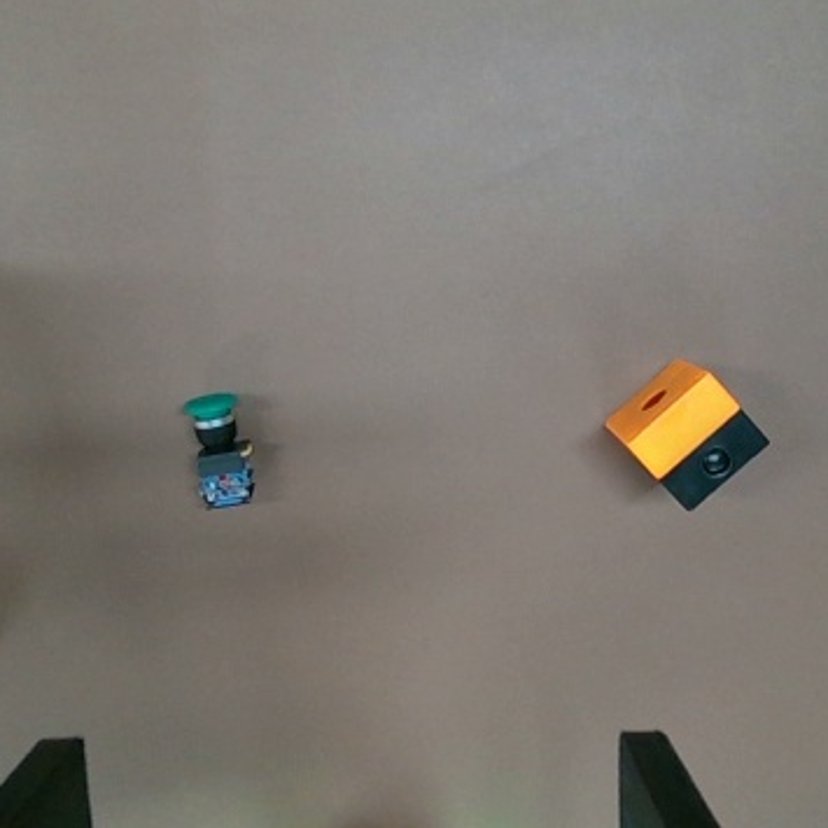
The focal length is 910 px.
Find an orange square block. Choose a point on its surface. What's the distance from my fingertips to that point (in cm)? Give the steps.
Where the fingertips would meet: at (353, 749), depth ≈ 16.4 cm
Orange square block: at (684, 404), depth ≈ 59.1 cm
Ahead = object depth - fingertip depth = 59.1 - 16.4 = 42.7 cm
Right of the fingertips ≈ 18.9 cm
Down from the fingertips ≈ -7.1 cm
Total distance = √(ahead² + right² + down²) = √(42.7² + 18.9² + (-7.1)²) = 47.2 cm
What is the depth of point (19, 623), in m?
0.699
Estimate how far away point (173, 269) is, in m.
0.646
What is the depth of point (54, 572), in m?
0.691
